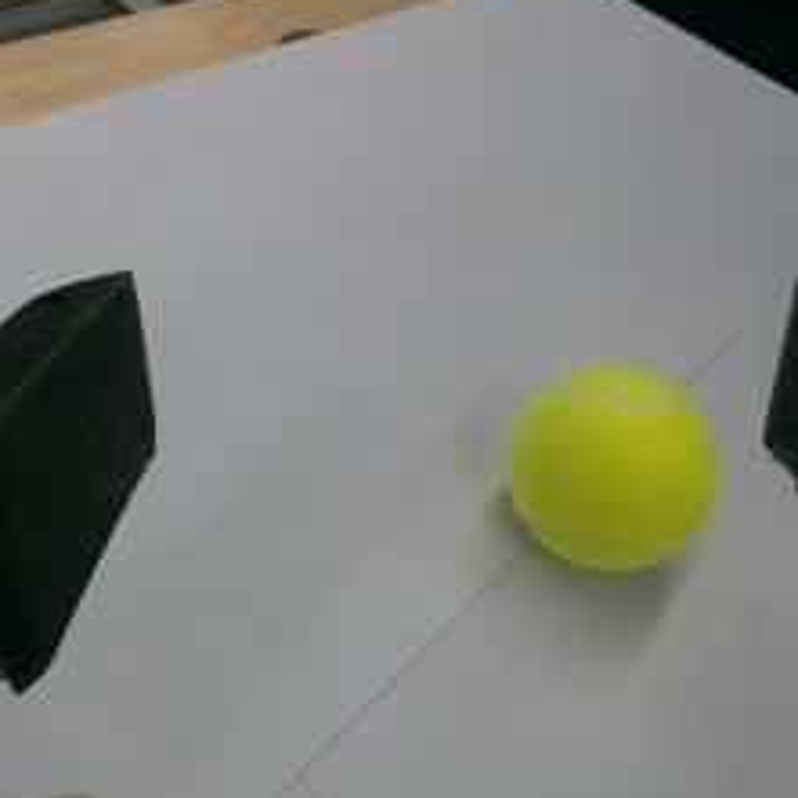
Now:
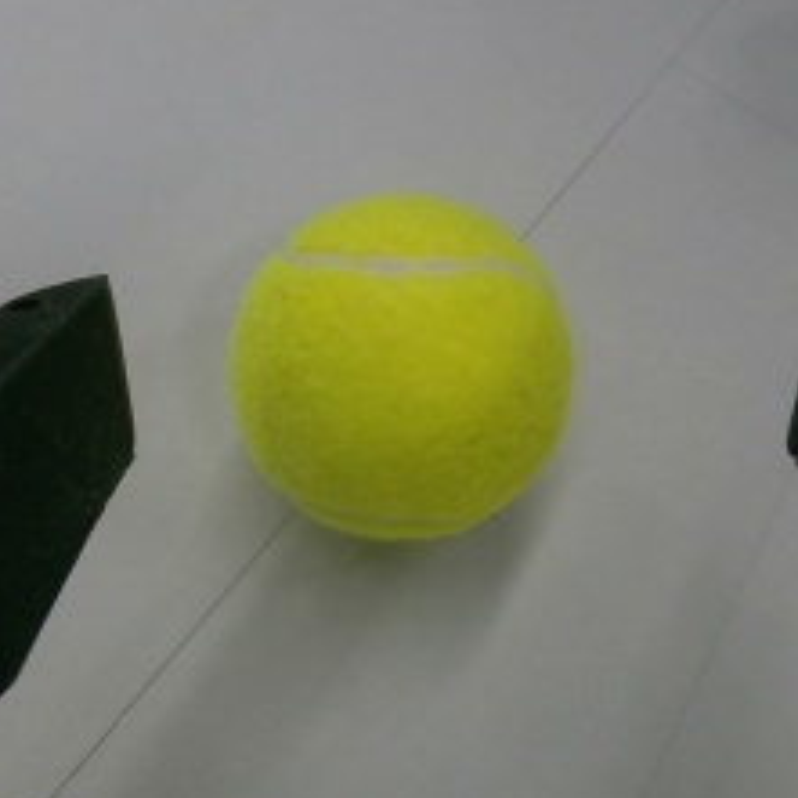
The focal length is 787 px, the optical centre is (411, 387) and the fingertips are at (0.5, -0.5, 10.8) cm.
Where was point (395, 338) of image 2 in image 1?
[631, 436]
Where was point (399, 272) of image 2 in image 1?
[632, 404]
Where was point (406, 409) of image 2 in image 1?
[635, 475]
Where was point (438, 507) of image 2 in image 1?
[642, 539]
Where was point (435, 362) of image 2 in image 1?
[652, 451]
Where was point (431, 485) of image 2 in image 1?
[641, 523]
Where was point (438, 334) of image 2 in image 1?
[655, 436]
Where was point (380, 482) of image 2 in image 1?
[614, 517]
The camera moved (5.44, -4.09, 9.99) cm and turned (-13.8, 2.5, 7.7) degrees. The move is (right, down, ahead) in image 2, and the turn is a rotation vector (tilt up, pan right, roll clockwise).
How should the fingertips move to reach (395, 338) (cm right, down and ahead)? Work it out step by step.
Match in image 1: (631, 436)
Lens distortion: small
Corrected for the turn = (631, 436) rotated by (13.8, -2.5, -7.7) degrees = (590, 218)
Shift in x = 590 - 395 = 195 px
Pixels from centre = 590 - 411 = 179 px
Depth = (focal length × move right - pixels from centre × move ahead) / shift = (787 × 5.44 - 179 × 9.99) / 195 = (4281.28 - 1788.21) / 195 = 2493.07 / 195 = 12.8 cm
Right of the camera = (x - centre x) × depth / focal length = (395 - 411) × 12.8 / 787 = -0.3 cm
Down from the camera = (y - centre y) × depth / focal length = (338 - 387) × 12.8 / 787 = -0.8 cm
From the fingertips = (right, down, depth) - fingertips = (-0.3, -0.8, 12.8) - (0.5, -0.5, 10.8) = (-0.8, -0.3, 2.0) cm
Between the fingers? no
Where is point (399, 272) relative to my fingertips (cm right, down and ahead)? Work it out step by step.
Match in image 1: (632, 404)
Lens distortion: small
Corrected for the turn = (632, 404) rotated by (13.8, -2.5, -7.7) degrees = (588, 185)
Shift in x = 588 - 399 = 189 px
Pixels from centre = 588 - 411 = 177 px
Depth = (focal length × move right - pixels from centre × move ahead) / shift = (787 × 5.44 - 177 × 9.99) / 189 = (4281.28 - 1768.23) / 189 = 2513.05 / 189 = 13.3 cm
Right of the camera = (x - centre x) × depth / focal length = (399 - 411) × 13.3 / 787 = -0.2 cm
Down from the camera = (y - centre y) × depth / focal length = (272 - 387) × 13.3 / 787 = -1.9 cm
From the fingertips = (right, down, depth) - fingertips = (-0.2, -1.9, 13.3) - (0.5, -0.5, 10.8) = (-0.7, -1.4, 2.5) cm
Between the fingers? no
